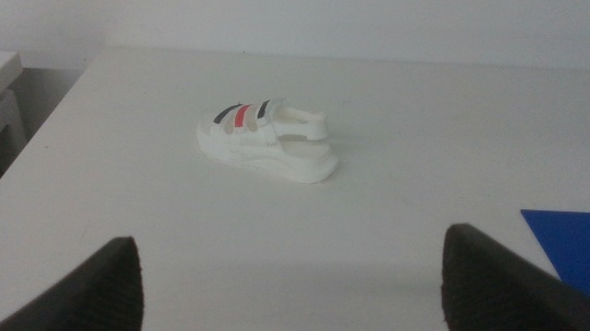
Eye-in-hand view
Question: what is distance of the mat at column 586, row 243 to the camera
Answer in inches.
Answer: 13.8 in from the camera.

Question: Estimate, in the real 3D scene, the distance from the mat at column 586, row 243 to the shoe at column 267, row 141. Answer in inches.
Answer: I get 9.5 in.

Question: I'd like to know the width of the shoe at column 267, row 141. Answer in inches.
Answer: I'd put it at 2.4 in.

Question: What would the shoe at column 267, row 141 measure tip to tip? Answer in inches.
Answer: Probably 4.2 in.

